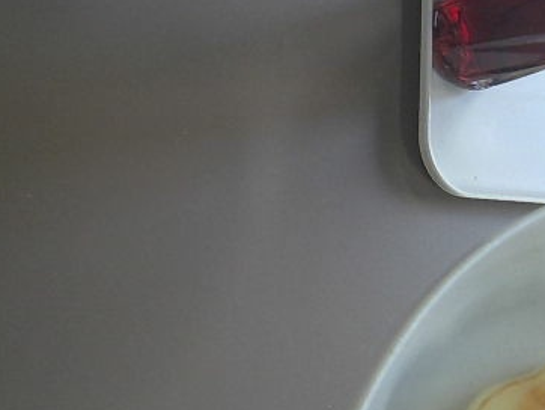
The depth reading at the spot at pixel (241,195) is 35.1 cm.
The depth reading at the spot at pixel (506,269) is 18.4 cm.
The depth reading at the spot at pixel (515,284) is 18.5 cm.
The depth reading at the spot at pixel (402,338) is 17.5 cm.
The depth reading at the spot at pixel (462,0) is 39.1 cm.
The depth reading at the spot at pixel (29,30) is 30.5 cm.
